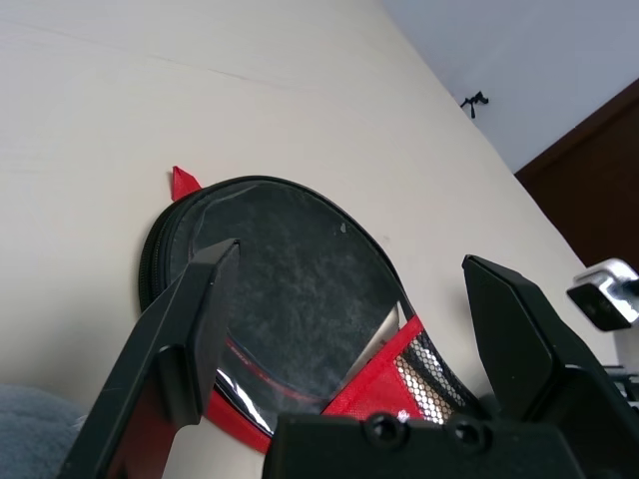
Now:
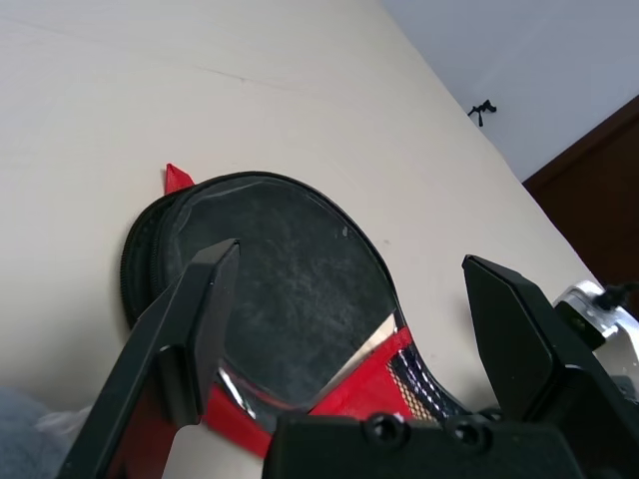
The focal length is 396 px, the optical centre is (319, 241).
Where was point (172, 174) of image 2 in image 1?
[179, 177]
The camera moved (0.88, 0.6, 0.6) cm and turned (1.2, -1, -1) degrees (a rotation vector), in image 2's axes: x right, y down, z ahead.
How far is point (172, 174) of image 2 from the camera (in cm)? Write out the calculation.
Match in image 1: (179, 177)
Lens distortion: small
Corrected for the turn = (179, 177) rotated by (-1.2, 1, 1) degrees = (188, 183)
Disparity in x = 188 - 172 = 16 px
Pixels from centre = 188 - 319 = -131 px
Depth = (focal length * move right - pixels from centre * move ahead) / disparity = (396 * 0.88 - (-131) * 0.6) / 16 = (348.48 - (-78.6)) / 16 = 427.08 / 16 = 26.7 cm
